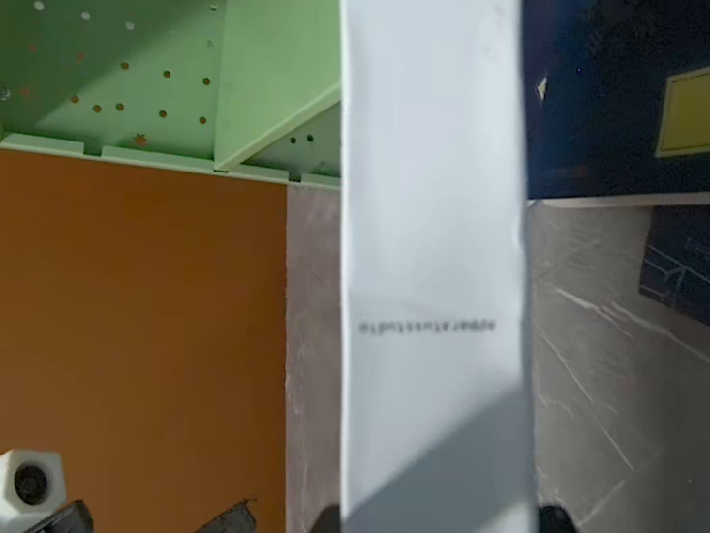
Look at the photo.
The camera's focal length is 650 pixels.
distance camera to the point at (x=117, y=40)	0.506 m
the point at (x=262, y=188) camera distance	0.821 m
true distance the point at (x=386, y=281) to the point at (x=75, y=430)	0.694 m
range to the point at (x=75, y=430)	0.707 m
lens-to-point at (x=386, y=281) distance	0.083 m
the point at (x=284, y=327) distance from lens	0.801 m
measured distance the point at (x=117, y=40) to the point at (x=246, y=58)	0.119 m
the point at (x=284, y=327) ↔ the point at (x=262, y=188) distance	0.160 m
